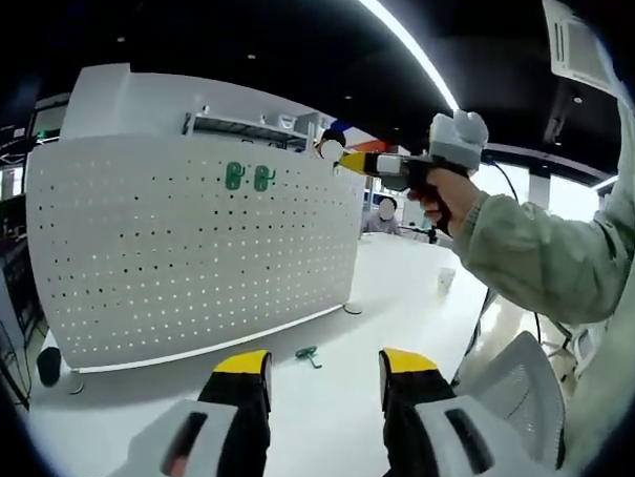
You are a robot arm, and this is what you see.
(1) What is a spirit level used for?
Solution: It is used to check whether a surface is perfectly horizontal or vertical.
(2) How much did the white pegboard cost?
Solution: I can't tell its price from a photo.
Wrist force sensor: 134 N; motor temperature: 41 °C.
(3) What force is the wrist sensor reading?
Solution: The wrist force sensor reads 134 N.
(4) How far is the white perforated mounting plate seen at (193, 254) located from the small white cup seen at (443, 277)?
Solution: The distance of the white perforated mounting plate seen at (193, 254) from the small white cup seen at (443, 277) is about 83.2 centimeters.
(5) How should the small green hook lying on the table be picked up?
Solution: Grip it gently by its stem.
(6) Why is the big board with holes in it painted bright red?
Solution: It isn't red; it's white.
